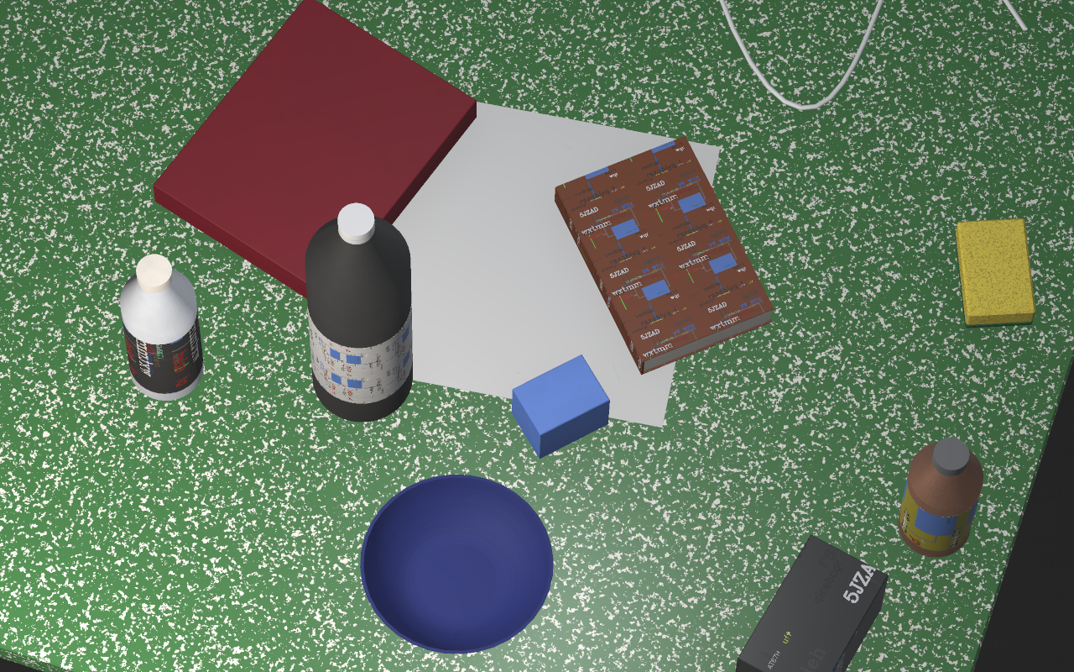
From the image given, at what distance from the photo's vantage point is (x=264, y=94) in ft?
13.845

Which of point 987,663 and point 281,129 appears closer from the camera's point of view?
point 281,129

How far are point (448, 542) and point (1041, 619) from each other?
0.950 meters

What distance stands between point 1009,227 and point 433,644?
2.105 ft

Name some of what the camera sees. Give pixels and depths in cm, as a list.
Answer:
- book [663, 254]: 416.8 cm
- box [313, 141]: 420.1 cm

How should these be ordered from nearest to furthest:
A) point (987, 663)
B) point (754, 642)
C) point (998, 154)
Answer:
point (754, 642)
point (998, 154)
point (987, 663)

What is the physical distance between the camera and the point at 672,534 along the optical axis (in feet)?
13.411

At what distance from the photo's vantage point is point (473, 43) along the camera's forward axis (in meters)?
4.285

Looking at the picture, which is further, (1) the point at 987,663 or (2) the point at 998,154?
(1) the point at 987,663

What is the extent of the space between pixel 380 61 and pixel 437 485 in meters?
0.414

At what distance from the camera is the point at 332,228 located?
153.63 inches

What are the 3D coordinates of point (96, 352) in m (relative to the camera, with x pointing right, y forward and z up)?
(-0.385, 4.151, -0.014)

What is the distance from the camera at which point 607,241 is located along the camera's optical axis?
4.172m

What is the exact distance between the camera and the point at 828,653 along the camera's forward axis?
395.9 centimetres

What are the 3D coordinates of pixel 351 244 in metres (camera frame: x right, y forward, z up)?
(-0.152, 3.871, 0.075)

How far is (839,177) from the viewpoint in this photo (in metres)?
4.234

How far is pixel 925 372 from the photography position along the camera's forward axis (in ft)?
13.634

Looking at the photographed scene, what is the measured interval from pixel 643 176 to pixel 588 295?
117 mm
